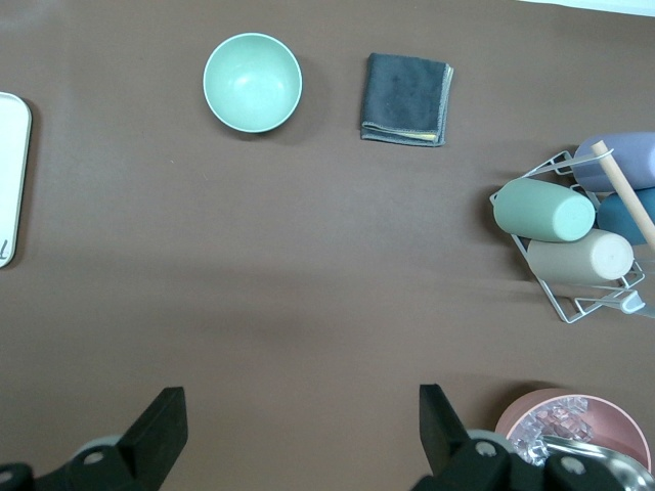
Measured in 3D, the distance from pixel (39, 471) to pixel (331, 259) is 22.2 inches.
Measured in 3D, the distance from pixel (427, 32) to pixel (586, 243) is 14.8 inches.
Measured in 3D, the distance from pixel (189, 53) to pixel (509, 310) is 24.4 inches.
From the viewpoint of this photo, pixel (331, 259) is 23.6 inches away.
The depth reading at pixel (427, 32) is 23.1 inches.
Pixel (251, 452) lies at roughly 24.1 inches from the camera.
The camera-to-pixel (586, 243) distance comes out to 17.5 inches.
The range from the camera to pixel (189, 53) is 23.2 inches.
